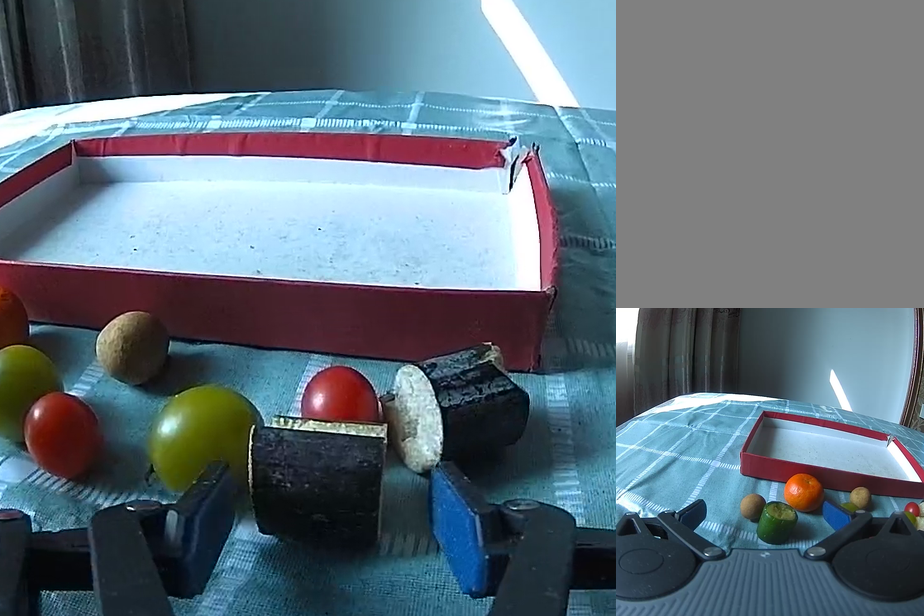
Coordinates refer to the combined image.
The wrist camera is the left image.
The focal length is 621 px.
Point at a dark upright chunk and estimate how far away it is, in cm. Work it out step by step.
Pixel: (318, 484)
Edges: (248, 476), (380, 489)
Size in the image = sqrt((380 - 248)^2 + (489 - 476)^2) = 133 px
Real size ≈ 3.3 cm
Depth = focal length * real size / size in the image = 621 * 3.3 / 133 = 15.4 cm
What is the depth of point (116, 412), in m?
0.21
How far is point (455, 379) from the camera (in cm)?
17.3
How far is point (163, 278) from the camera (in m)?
0.23
